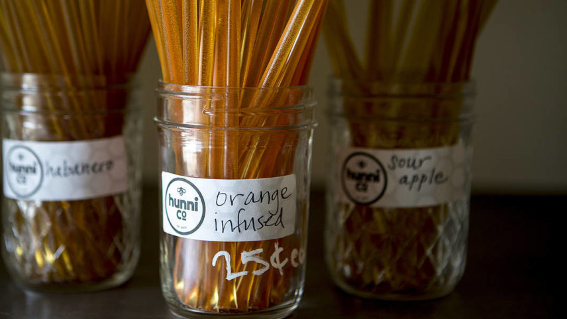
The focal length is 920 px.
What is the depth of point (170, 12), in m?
0.407
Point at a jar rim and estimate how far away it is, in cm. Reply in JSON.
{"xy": [56, 81], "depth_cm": 45.2}
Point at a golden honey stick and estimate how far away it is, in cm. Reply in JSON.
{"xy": [220, 68], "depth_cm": 40.4}
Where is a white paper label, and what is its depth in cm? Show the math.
Location: (228, 208)
Opposite edges: (162, 207), (295, 209)
Apparent span = sqrt((295 - 162)^2 + (209 - 207)^2) = 133 px
True span: about 5.8 cm
Depth = focal length * true span / apparent span = 920 * 5.8 / 133 = 40.1 cm
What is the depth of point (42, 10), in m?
0.446
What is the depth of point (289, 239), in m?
0.419
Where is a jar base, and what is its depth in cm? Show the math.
Location: (234, 316)
Opposite edges: (174, 315), (297, 306)
Apparent span = sqrt((297 - 174)^2 + (315 - 306)^2) = 123 px
True span: about 5.5 cm
Depth = focal length * true span / apparent span = 920 * 5.5 / 123 = 41.1 cm
